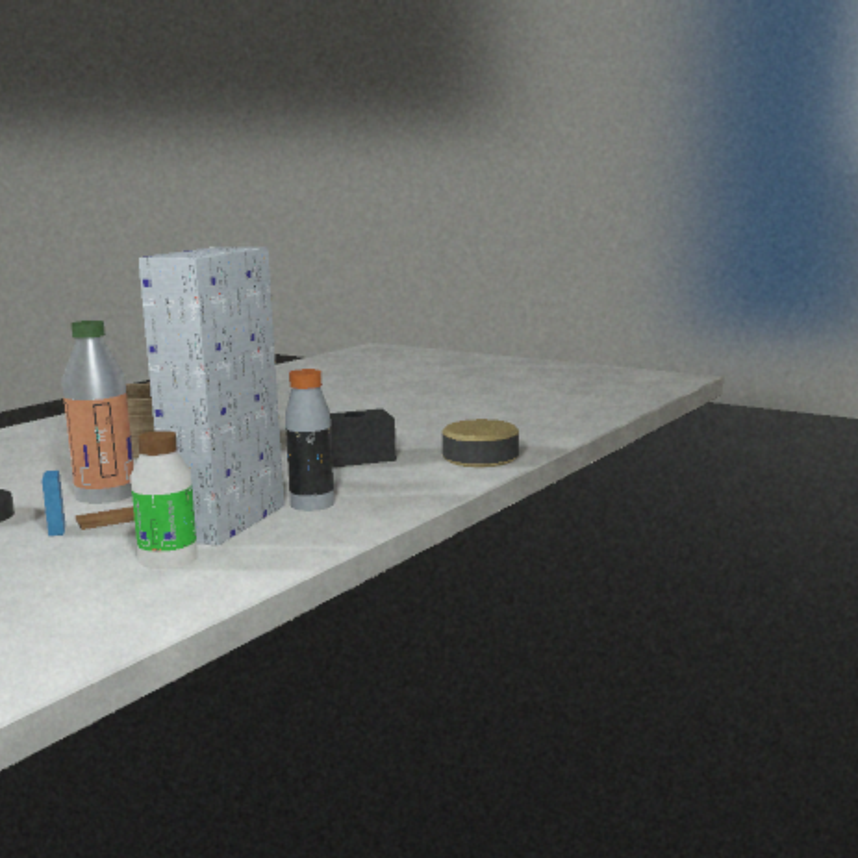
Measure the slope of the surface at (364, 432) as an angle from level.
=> 90 degrees.
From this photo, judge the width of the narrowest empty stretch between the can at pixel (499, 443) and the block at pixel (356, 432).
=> 2 inches.
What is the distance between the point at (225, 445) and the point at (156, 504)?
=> 3 inches.
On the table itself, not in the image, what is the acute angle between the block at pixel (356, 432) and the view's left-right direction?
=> 18 degrees.
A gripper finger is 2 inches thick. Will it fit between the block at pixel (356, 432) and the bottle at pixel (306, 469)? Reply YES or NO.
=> YES.
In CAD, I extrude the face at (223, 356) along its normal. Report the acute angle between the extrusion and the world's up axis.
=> 90 degrees.
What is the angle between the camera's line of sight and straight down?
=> 76 degrees.
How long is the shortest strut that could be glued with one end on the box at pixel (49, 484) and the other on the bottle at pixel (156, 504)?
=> 4 inches.
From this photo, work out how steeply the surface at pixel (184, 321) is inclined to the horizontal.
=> 90 degrees.
